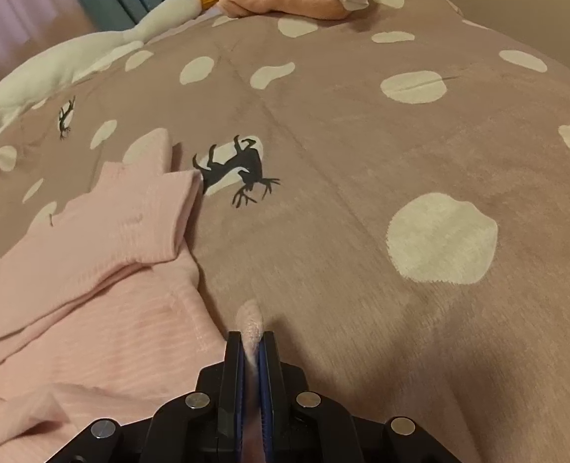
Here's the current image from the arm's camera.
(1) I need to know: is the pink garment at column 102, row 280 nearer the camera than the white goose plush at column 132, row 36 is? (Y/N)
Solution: Y
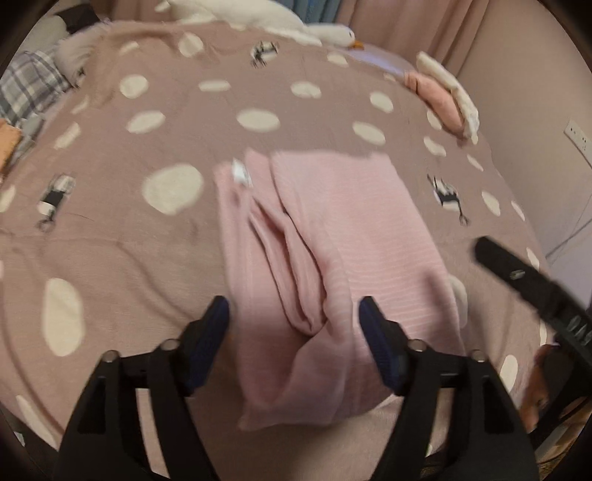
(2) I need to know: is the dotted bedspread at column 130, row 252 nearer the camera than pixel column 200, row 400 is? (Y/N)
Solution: N
